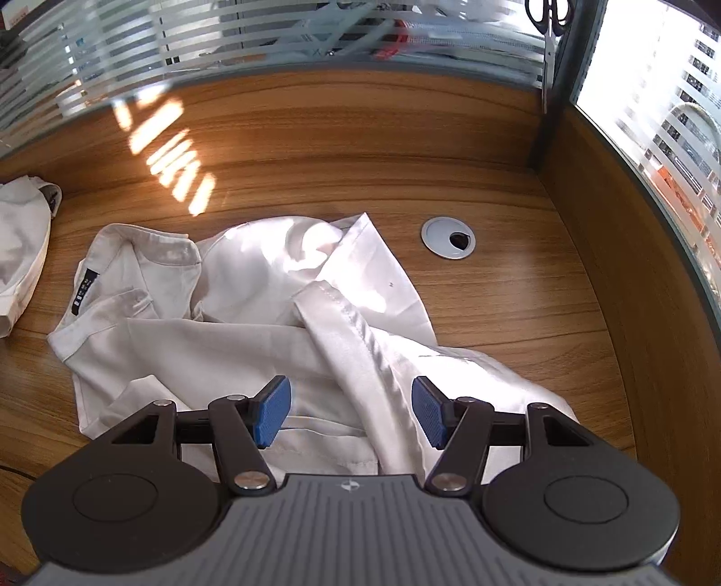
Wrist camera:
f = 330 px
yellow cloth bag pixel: Not in this picture.
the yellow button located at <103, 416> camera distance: No yellow button in this image.
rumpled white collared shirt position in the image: <252, 315>
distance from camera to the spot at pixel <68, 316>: 29.1 cm.
